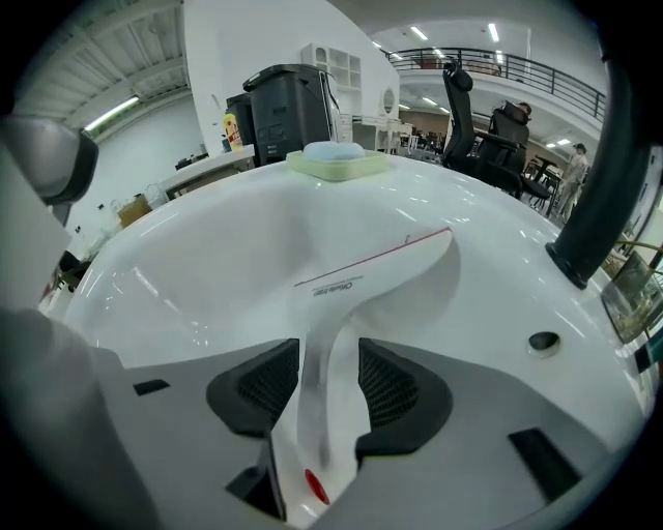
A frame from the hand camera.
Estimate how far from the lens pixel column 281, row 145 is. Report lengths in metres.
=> About 0.994 metres
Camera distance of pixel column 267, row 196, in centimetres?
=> About 14.8 centimetres
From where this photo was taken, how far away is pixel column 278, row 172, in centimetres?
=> About 17.9 centimetres
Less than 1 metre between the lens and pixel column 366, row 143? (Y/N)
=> N
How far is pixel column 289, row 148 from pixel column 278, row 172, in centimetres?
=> About 111.9 centimetres
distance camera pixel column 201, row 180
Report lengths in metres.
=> About 0.587 metres
